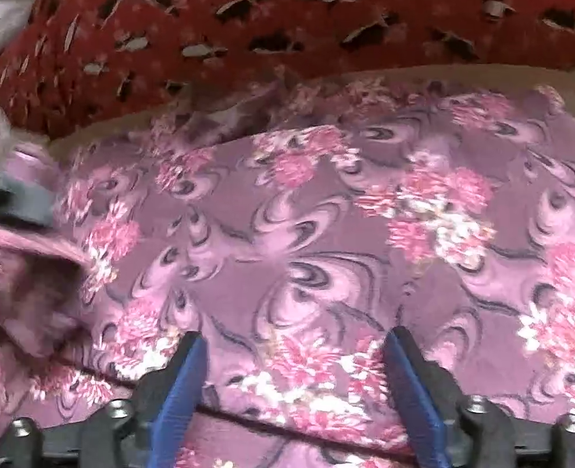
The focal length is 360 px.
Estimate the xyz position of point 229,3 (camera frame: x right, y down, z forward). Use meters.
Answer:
(-0.053, -0.214, 0.278)

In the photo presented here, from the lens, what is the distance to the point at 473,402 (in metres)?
0.070

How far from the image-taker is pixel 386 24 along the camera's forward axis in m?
0.262

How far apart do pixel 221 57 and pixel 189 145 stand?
161 mm

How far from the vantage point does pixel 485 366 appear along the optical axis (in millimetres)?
93

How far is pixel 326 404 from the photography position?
0.100 metres

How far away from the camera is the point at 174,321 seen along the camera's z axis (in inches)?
5.25

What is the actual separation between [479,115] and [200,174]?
0.154m

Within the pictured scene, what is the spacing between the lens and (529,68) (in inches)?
7.73

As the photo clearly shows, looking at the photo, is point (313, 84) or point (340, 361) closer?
point (340, 361)

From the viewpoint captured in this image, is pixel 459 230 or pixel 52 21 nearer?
pixel 459 230

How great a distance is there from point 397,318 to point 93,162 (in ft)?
0.842

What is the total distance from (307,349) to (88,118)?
469mm

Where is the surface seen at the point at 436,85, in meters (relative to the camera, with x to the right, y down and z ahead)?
(0.090, -0.089, 0.188)

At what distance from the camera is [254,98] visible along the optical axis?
0.230 meters

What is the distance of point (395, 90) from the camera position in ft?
0.647

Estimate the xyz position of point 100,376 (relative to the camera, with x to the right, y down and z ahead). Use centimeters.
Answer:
(-7.7, 5.9, 12.4)

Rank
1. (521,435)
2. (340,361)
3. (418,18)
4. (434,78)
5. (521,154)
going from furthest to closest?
1. (418,18)
2. (434,78)
3. (521,154)
4. (340,361)
5. (521,435)

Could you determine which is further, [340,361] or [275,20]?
[275,20]

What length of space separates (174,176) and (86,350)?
0.360ft

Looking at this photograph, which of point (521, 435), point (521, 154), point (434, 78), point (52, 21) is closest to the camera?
point (521, 435)

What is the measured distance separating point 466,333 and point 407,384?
0.103 feet

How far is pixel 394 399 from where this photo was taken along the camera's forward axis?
3.69 inches
